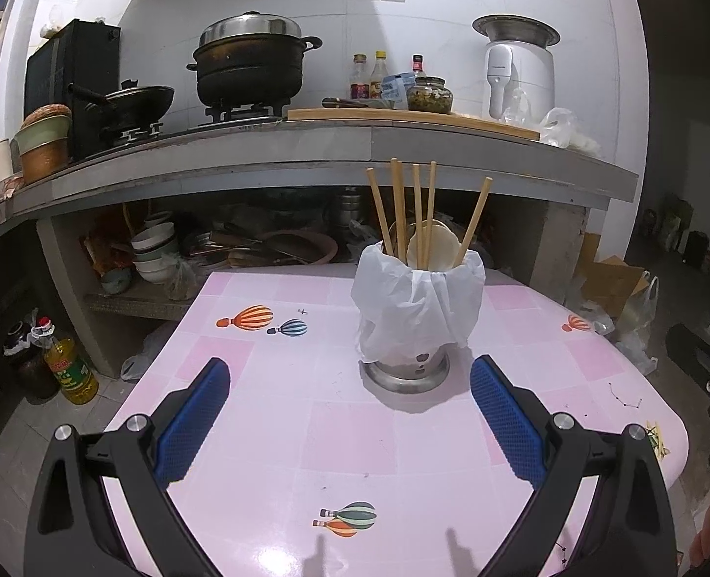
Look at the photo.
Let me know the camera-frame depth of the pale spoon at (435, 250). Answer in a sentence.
Looking through the camera, the pale spoon at (435, 250) is about 0.323 m away.
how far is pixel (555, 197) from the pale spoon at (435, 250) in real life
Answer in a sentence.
In the real scene, the pale spoon at (435, 250) and pixel (555, 197) are separated by 0.396 m, point to point.
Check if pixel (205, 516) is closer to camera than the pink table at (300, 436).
Yes.
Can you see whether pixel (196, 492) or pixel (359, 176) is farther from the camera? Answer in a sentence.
Comparing pixel (359, 176) and pixel (196, 492), the more distant object is pixel (359, 176).
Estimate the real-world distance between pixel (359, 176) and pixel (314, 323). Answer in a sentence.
The Euclidean distance from pixel (359, 176) to pixel (314, 323) measures 0.254 m.
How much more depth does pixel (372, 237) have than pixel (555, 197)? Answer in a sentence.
Along the depth axis, pixel (372, 237) lies beyond pixel (555, 197) by 0.278 m.
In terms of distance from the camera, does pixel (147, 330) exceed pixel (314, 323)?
Yes.
